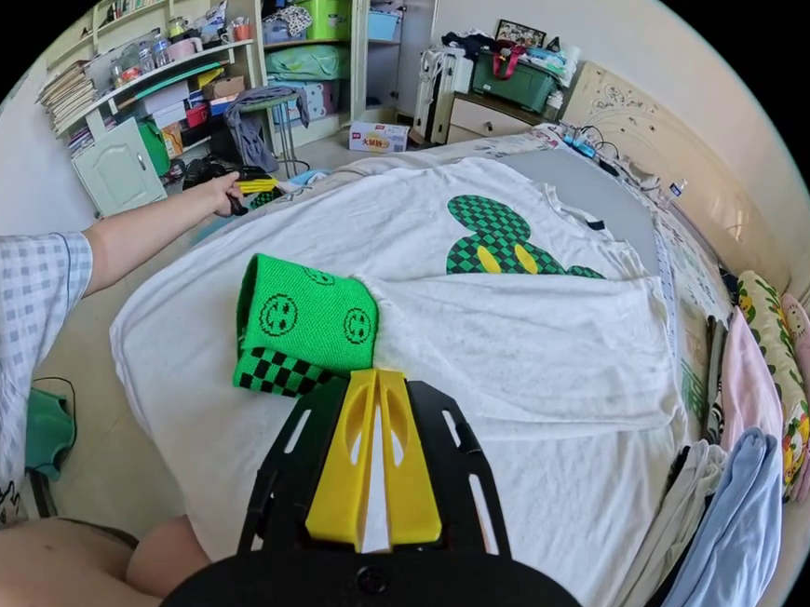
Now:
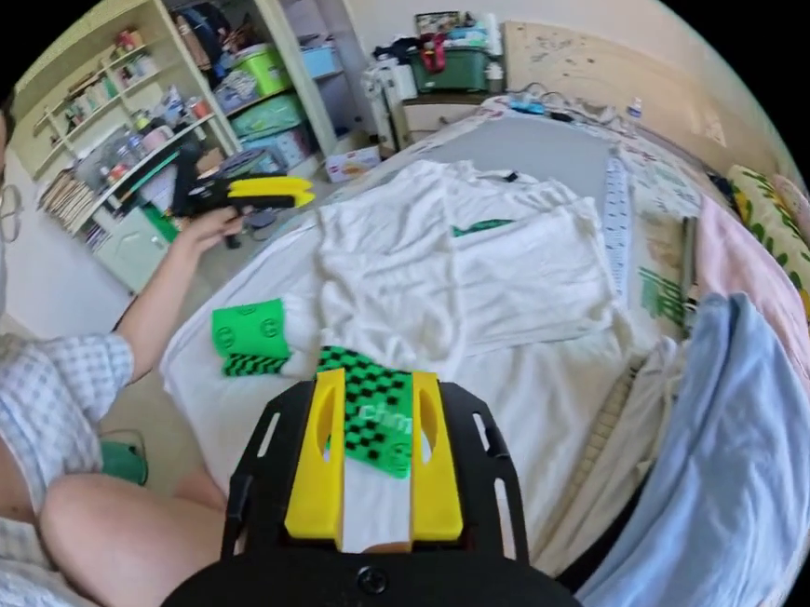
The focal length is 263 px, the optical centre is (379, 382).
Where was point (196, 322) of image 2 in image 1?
[184, 273]
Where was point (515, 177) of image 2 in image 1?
[600, 226]
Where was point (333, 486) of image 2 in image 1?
moved
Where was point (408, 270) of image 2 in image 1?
[525, 302]
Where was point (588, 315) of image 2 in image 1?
[662, 406]
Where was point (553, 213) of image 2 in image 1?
[635, 284]
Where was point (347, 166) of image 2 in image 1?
[372, 137]
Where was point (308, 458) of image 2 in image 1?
moved
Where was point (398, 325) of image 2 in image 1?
[522, 377]
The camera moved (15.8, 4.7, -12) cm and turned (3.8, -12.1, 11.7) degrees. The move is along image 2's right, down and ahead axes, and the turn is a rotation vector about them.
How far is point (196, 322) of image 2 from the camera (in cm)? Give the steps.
Same point in image 1: (184, 273)
Lens distortion: too large to triangulate
Depth: about 46.3 cm
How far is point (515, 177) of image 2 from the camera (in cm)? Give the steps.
Same point in image 1: (600, 226)
Lens distortion: too large to triangulate
Depth: about 42.0 cm
